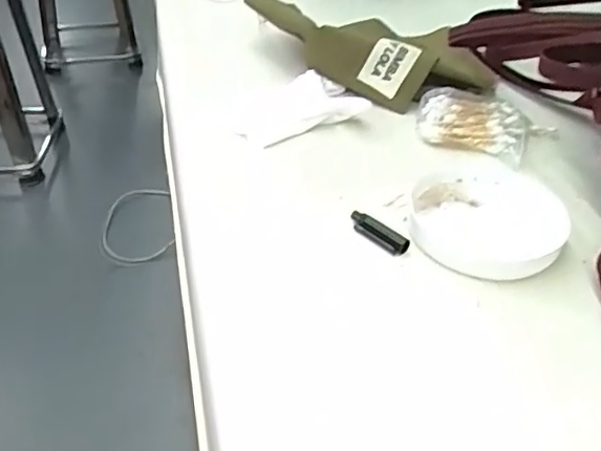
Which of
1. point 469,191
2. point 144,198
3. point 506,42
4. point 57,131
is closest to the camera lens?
point 469,191

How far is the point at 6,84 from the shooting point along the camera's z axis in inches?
71.72

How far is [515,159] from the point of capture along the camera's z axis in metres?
0.51

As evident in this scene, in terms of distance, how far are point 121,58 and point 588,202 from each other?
6.717 ft

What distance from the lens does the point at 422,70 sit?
580 millimetres

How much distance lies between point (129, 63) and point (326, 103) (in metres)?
1.88

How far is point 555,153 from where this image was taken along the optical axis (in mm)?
536

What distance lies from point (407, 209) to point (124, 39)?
79.97 inches

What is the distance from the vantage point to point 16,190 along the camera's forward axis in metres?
1.72

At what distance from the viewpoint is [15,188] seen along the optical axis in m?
1.72

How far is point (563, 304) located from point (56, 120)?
178.6 centimetres

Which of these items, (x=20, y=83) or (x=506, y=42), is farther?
(x=20, y=83)

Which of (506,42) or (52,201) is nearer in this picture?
(506,42)

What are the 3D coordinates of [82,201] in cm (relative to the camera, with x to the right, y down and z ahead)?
(-63.7, -6.9, 177.2)

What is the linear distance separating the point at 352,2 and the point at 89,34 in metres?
1.89

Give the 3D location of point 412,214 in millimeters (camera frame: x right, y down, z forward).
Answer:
(84, -8, 457)

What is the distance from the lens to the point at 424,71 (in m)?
0.58

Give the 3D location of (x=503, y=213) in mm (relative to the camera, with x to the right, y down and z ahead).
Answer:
(152, -9, 453)

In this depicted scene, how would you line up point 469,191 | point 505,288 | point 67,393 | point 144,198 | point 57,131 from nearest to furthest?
point 505,288 → point 469,191 → point 67,393 → point 144,198 → point 57,131

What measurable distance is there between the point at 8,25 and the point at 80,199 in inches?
19.98

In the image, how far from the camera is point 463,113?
0.55 m

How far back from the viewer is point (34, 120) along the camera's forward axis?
1901 mm

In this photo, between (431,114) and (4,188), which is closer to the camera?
(431,114)
